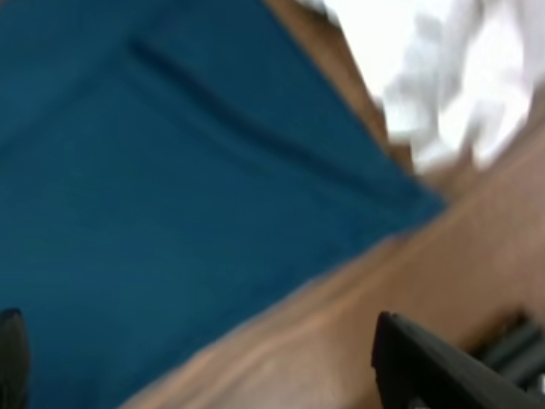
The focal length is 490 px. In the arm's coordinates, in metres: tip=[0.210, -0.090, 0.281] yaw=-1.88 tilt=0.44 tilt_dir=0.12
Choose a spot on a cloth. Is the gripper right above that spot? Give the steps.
Cloth: pixel (128, 173)
Where the gripper would land: (283, 191)
Gap right in the image ≈ -0.128 m
Gap up in the image ≈ 0.012 m
Image right, in the arm's axes = (cos(yaw), sin(yaw)) = (cos(-1.88), sin(-1.88)) = (-0.304, -0.953)
Image up, in the arm's axes = (-sin(yaw), cos(yaw)) = (0.953, -0.304)
Move = gap right × image right + gap up × image up = -0.128 × (-0.304, -0.953) + 0.012 × (0.953, -0.304) = (0.050, 0.118) m
New position = tip + move = (0.210, -0.090) + (0.050, 0.118) = (0.260, 0.028) m
Distance to move = √(0.050² + 0.118²) = 0.128 m
Lined up (within 0.02 m)? 0.128 ≥ 0.02, so no
